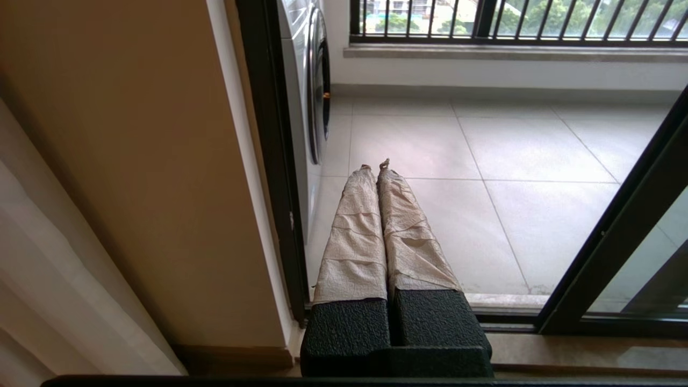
Work out how far the spot at pixel (72, 75) is from the doorway wall @ (134, 161). Use centimetres. Leave out the unit.
Answer: 14.0
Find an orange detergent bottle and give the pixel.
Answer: orange detergent bottle not visible
